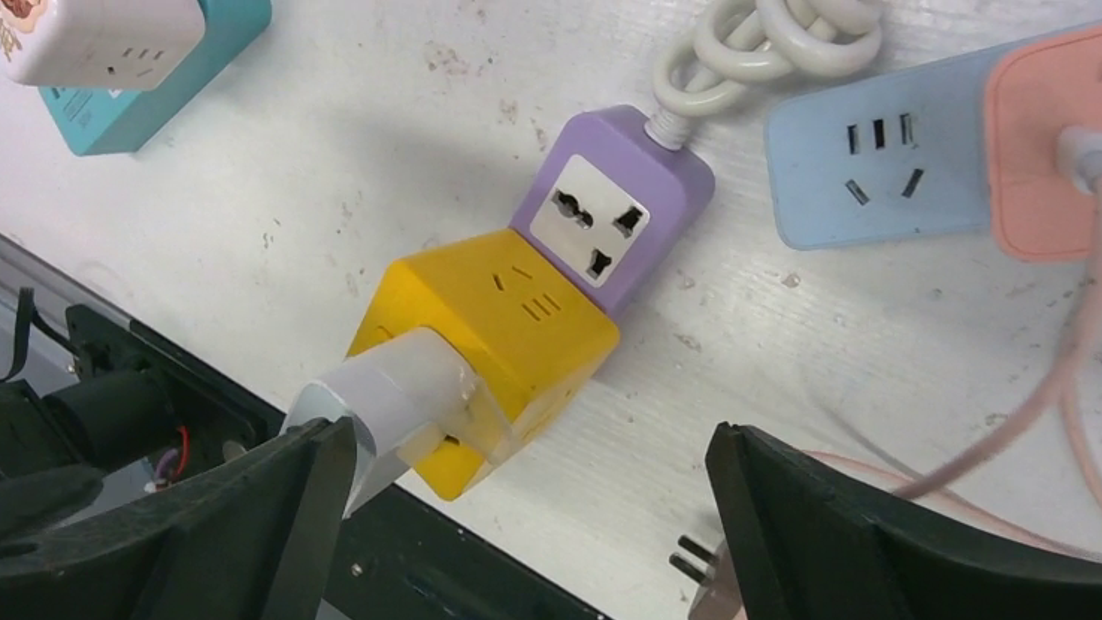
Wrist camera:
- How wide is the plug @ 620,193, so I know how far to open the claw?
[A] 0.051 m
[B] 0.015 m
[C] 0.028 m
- A
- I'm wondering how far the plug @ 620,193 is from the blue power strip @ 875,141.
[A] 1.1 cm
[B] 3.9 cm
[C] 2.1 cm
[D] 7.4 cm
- D
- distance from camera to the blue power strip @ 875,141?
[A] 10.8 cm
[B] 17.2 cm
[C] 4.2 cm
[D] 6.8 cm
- B
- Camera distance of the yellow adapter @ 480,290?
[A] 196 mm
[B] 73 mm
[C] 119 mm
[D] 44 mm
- A
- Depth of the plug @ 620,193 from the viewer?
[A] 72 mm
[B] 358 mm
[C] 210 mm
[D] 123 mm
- C
